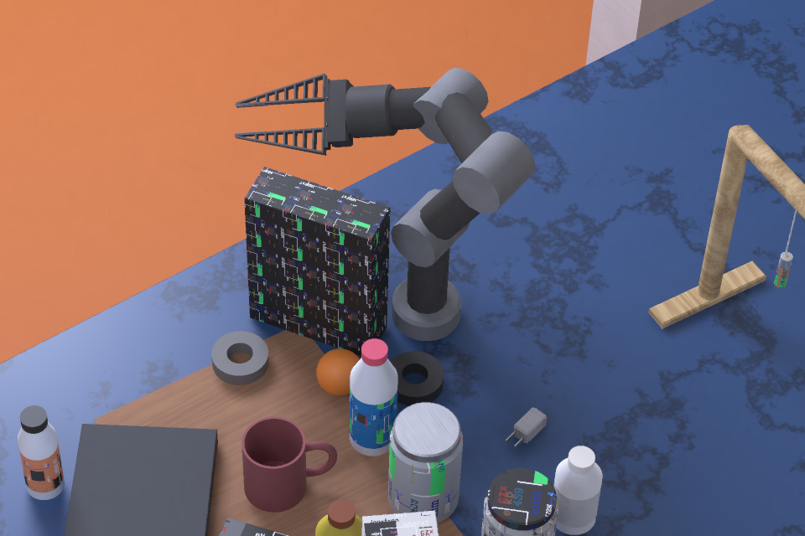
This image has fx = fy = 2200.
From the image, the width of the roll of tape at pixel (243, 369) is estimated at 0.07 m.
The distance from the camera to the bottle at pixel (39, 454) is 2.48 m.
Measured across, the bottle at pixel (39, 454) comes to 0.04 m.
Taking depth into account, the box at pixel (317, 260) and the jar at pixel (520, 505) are 0.41 m apart.
